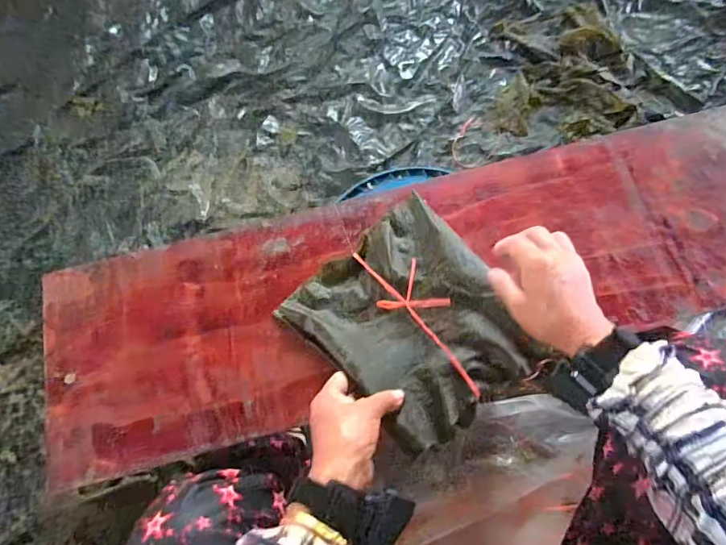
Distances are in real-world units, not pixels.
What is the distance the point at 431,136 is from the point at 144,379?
2.566ft

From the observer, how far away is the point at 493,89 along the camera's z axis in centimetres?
107.8

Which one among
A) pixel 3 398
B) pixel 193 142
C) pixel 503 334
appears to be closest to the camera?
pixel 503 334

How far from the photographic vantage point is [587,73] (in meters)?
1.045

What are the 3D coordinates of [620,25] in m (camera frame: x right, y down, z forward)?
(0.667, -0.640, 1.128)

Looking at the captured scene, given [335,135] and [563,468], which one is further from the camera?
[335,135]

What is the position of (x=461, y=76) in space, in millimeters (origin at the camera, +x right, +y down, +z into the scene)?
(242, -478, 1098)

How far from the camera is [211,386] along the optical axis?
20.89 inches

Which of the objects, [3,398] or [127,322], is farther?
[3,398]

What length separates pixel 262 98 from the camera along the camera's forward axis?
1.124 meters

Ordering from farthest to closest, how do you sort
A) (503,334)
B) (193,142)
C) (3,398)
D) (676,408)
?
(193,142), (3,398), (503,334), (676,408)

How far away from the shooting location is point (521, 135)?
1.033 metres

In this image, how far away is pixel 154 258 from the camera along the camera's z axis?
58.0 cm

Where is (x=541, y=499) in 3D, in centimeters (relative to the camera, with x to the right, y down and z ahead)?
(32.3, 40.8, 79.6)

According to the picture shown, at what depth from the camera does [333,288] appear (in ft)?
1.748

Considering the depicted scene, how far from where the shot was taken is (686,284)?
1.646 ft

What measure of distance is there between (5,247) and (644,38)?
5.228 ft

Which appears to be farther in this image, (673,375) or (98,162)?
(98,162)

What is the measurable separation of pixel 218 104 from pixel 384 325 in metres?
0.858

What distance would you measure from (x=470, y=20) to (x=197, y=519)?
120.4 centimetres

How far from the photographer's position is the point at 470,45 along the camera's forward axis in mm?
1127

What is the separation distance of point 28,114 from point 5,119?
0.194 ft

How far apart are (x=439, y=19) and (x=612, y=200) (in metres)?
0.849
